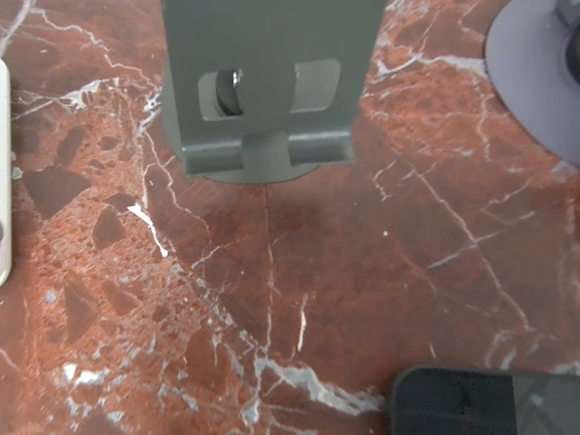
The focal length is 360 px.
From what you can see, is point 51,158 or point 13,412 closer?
point 13,412

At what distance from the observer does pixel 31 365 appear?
123mm

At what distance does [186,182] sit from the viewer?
0.510 ft

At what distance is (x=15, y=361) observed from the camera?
0.12 metres

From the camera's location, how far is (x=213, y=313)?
5.52 inches

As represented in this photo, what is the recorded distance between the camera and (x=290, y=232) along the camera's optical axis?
0.15 m

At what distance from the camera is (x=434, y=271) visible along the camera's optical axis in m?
0.16

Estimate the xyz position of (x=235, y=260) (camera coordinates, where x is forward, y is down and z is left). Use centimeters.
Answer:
(14.8, 1.7, 2.3)

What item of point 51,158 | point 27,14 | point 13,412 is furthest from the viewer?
point 27,14

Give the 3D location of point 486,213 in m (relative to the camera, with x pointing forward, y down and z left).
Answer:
(0.167, 0.000, -0.071)

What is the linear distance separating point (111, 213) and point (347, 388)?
0.374 feet

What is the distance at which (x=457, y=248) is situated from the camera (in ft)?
0.53

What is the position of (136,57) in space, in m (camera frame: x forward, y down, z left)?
(0.171, -0.072, 0.074)

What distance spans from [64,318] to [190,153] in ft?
0.27

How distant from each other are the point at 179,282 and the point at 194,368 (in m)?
0.03

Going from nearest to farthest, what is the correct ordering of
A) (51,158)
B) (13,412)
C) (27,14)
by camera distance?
(13,412), (51,158), (27,14)

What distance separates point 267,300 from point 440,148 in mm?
91

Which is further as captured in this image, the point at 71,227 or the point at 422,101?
the point at 422,101

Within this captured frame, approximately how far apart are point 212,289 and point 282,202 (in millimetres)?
44

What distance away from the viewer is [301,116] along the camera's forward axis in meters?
0.13

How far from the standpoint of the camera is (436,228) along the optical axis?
0.16m

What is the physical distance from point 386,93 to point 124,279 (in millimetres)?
133
